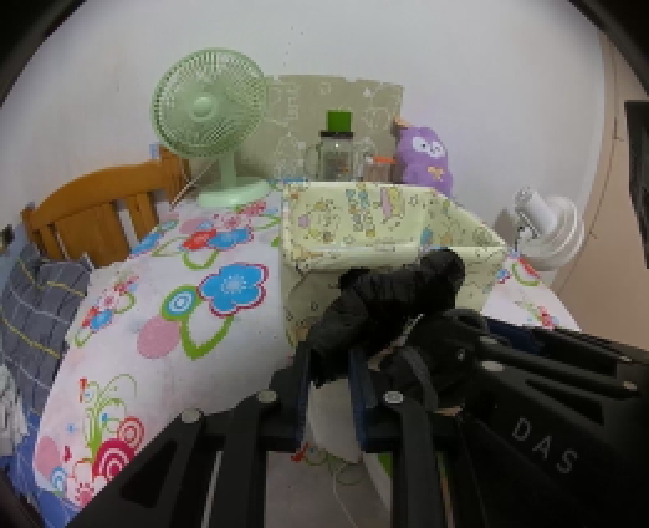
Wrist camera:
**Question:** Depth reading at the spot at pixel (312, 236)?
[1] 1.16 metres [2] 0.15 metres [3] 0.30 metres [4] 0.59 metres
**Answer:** [3]

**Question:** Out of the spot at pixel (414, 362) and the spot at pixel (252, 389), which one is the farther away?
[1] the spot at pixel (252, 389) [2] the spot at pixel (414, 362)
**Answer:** [1]

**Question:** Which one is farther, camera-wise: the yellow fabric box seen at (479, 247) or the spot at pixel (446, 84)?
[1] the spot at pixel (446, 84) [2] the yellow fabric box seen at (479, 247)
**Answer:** [1]

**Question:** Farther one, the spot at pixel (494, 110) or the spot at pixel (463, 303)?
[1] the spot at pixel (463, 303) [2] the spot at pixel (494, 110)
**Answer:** [2]

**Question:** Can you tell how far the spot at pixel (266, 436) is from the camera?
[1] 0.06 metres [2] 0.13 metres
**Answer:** [1]

